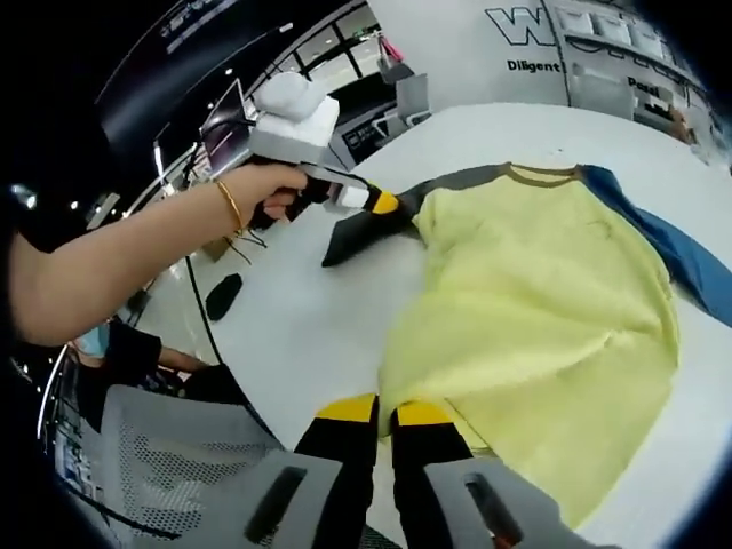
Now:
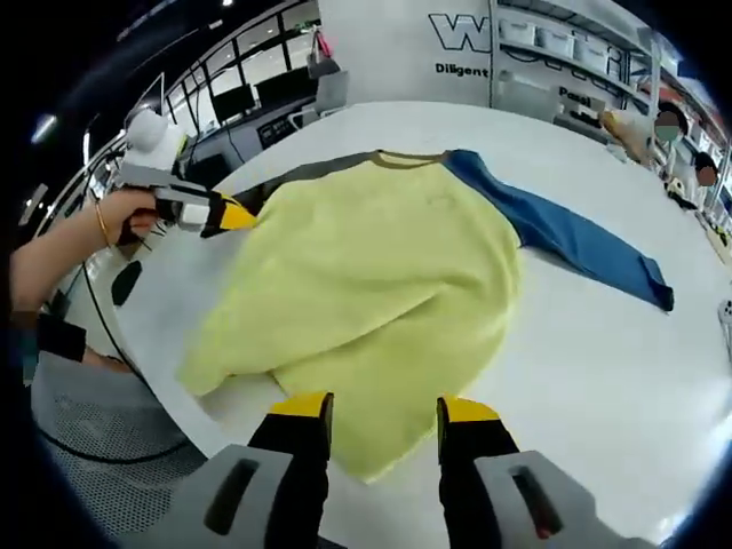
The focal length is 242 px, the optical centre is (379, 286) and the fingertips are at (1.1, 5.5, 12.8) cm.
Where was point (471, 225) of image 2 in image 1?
[633, 259]
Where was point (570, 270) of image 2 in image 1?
[700, 308]
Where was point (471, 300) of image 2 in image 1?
[647, 345]
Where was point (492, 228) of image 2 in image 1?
[650, 262]
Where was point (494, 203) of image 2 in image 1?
[641, 231]
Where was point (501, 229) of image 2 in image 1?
[655, 263]
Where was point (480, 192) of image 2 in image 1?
[626, 218]
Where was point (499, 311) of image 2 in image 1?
[666, 357]
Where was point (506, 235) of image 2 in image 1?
[659, 270]
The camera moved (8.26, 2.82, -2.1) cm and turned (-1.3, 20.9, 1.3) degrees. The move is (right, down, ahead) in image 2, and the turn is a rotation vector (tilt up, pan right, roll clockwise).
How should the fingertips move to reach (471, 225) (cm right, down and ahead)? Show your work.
Same point in image 1: (633, 259)
Lens distortion: too large to triangulate
Depth ≈ 23.0 cm
Right of the camera ≈ 9.4 cm
Down from the camera ≈ -6.2 cm
Offset = (right, down, depth) - fingertips = (9.4, -6.2, 23.0) - (1.1, 5.5, 12.8) = (8.3, -11.7, 10.2) cm
Between the fingers? no
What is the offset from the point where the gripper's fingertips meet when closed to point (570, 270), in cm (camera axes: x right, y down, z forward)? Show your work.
Same point in image 1: (700, 308)
Lens distortion: too large to triangulate
Depth ≈ 18.7 cm
Right of the camera ≈ 19.1 cm
Down from the camera ≈ -1.6 cm
Offset = (right, down, depth) - fingertips = (19.1, -1.6, 18.7) - (1.1, 5.5, 12.8) = (18.0, -7.1, 5.9) cm
Between the fingers? no
